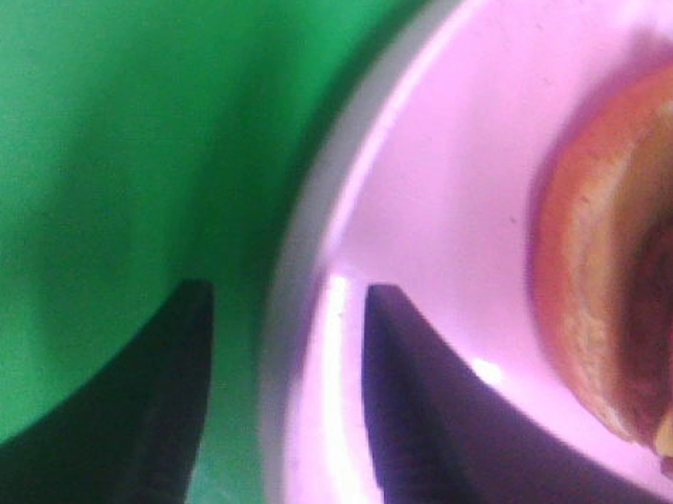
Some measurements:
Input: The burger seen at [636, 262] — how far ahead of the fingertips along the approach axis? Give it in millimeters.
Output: Roughly 27 mm ahead of the tips.
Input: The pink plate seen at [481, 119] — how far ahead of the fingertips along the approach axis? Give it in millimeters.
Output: Roughly 34 mm ahead of the tips.
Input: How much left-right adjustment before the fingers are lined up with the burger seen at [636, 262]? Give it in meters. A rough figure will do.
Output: About 0.07 m to the right.
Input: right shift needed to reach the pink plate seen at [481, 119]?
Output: Yes
